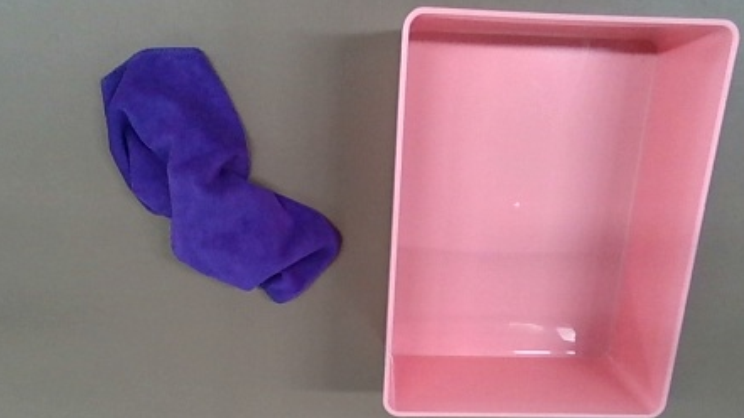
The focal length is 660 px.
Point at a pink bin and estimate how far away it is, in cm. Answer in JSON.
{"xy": [555, 135], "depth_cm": 57.6}
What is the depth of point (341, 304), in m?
0.624
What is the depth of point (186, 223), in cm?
55.6
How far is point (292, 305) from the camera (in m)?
0.624
